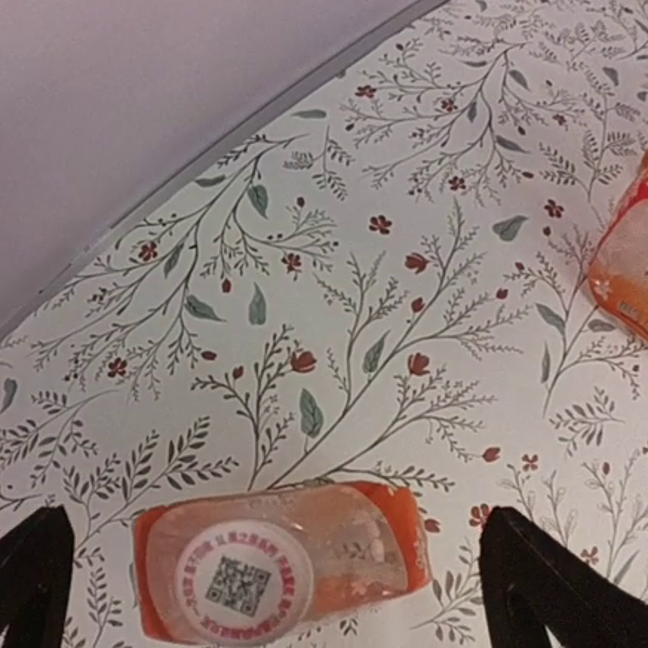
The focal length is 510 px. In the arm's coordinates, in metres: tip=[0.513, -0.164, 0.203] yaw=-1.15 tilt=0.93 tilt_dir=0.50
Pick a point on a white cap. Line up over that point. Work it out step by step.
White cap: pixel (243, 580)
Going straight down, the gripper lands at: (278, 541)
Offset right in the image: about -0.007 m
Offset up in the image: about -0.009 m
Image right, in the arm's axes = (cos(yaw), sin(yaw)) = (cos(-1.15), sin(-1.15)) = (0.408, -0.913)
Image up, in the arm's axes = (-sin(yaw), cos(yaw)) = (0.913, 0.408)
Move = offset right * image right + offset up * image up = -0.007 * (0.408, -0.913) + (-0.009) * (0.913, 0.408) = (-0.011, 0.003) m
New position = tip + move = (0.513, -0.164) + (-0.011, 0.003) = (0.502, -0.161) m
Distance to move = sqrt((-0.011)^2 + 0.003^2) = 0.011 m
Lined up before the move (within 0.02 m)? 0.011 < 0.02, so yes
